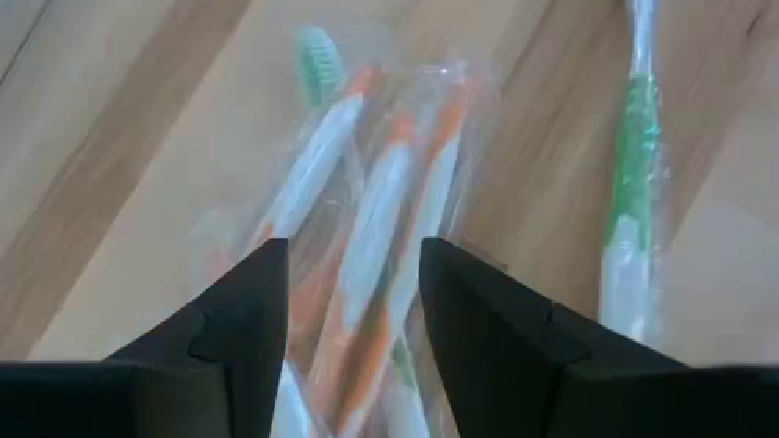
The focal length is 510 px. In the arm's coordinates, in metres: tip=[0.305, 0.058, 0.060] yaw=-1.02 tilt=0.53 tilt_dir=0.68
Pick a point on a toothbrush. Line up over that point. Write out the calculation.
Toothbrush: pixel (363, 262)
Going straight down, the gripper lands at: (361, 259)
Offset right in the picture ≈ 0.001 m
Offset up in the picture ≈ -0.001 m
Picture right, in the arm's axes = (cos(yaw), sin(yaw)) = (cos(-1.02), sin(-1.02)) = (0.523, -0.852)
Picture up, in the arm's axes = (-sin(yaw), cos(yaw)) = (0.852, 0.523)
Move = offset right · picture right + offset up · picture up = 0.001 · (0.523, -0.852) + (-0.001) · (0.852, 0.523) = (0.000, -0.001) m
Goal = tip + move = (0.305, 0.058) + (0.000, -0.001) = (0.305, 0.057) m
Length of the move = √(0.000² + (-0.001)²) = 0.001 m
Lined up to begin with (within 0.02 m)? 0.001 < 0.02, so yes
